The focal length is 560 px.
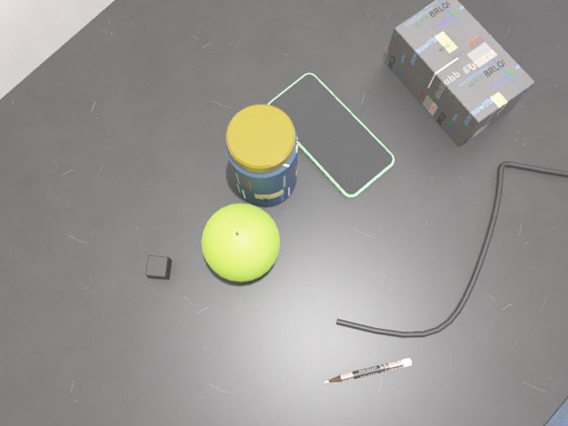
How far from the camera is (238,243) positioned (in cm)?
52.5

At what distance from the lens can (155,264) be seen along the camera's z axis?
572 mm

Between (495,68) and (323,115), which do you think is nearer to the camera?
(495,68)

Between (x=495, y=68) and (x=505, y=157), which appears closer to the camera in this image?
(x=495, y=68)

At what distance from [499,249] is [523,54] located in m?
0.23

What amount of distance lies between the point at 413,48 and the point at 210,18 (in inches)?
9.76

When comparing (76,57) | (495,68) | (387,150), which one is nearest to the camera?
(495,68)

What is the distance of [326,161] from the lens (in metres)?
0.61

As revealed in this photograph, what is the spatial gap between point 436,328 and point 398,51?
0.963 feet

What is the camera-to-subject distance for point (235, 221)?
0.53 metres

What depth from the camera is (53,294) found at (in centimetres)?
58.7

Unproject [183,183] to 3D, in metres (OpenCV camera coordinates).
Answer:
(-0.111, -0.032, 0.616)

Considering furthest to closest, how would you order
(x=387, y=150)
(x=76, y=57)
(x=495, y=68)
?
1. (x=76, y=57)
2. (x=387, y=150)
3. (x=495, y=68)

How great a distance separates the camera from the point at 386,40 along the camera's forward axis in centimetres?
65.8

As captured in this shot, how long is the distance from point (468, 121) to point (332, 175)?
5.80 inches

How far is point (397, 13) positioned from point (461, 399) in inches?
17.07

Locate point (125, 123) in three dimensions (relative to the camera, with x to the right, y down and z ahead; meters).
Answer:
(-0.182, -0.102, 0.636)

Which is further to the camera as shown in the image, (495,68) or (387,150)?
(387,150)

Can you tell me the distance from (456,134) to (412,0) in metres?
0.18

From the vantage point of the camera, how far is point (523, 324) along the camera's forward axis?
0.57 meters

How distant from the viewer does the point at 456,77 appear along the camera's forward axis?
0.57 m

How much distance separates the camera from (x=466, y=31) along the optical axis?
0.58m

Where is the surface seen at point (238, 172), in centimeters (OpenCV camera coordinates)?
(-4.2, -3.7, 52.0)
